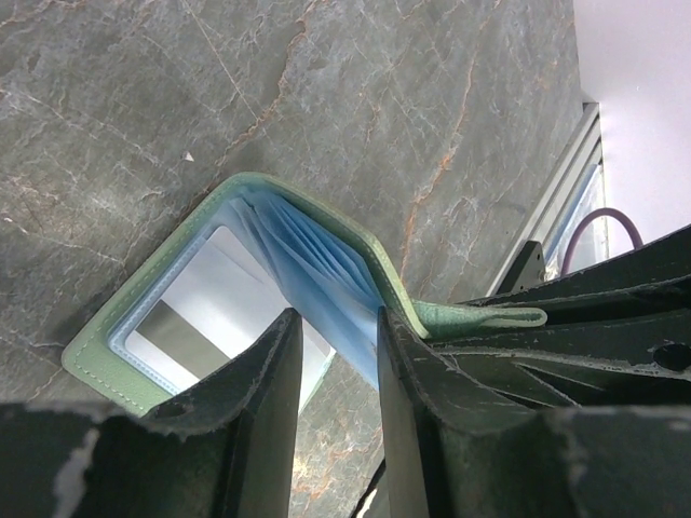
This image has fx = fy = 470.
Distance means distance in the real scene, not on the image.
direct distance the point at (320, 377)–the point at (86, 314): 113 mm
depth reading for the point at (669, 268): 139 mm
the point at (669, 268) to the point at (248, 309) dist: 144 mm
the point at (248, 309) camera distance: 184 mm
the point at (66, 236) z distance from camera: 137 mm
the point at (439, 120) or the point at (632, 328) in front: the point at (632, 328)
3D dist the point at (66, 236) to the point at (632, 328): 168 mm
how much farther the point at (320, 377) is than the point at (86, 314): 81 mm
